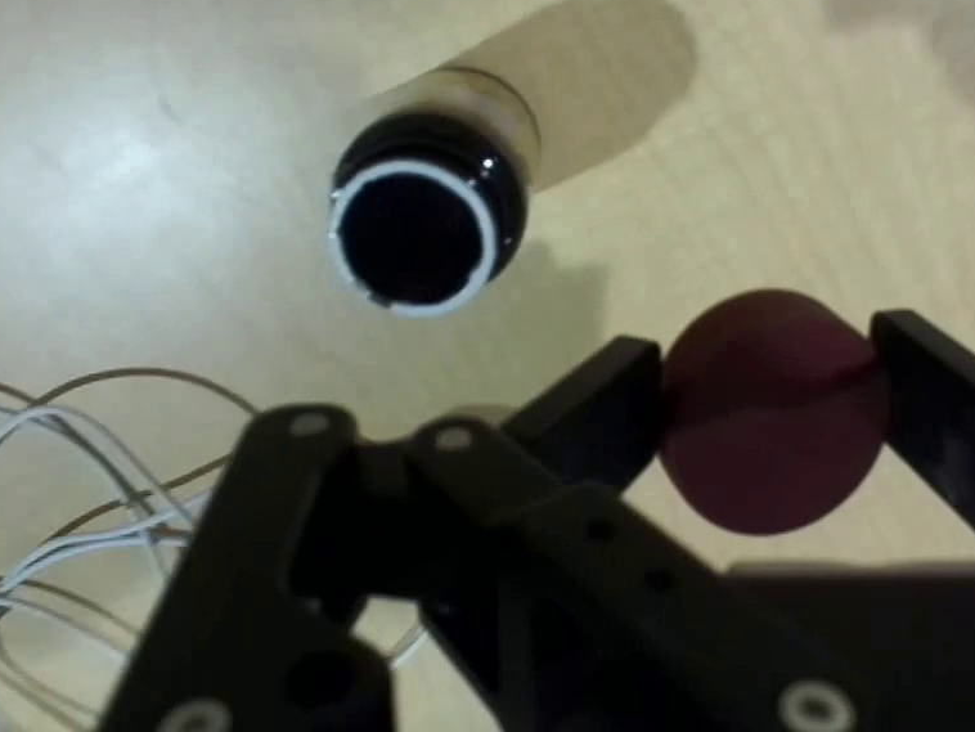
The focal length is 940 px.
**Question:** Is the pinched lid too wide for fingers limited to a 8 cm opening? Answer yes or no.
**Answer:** no

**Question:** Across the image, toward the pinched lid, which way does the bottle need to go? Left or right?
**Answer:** right

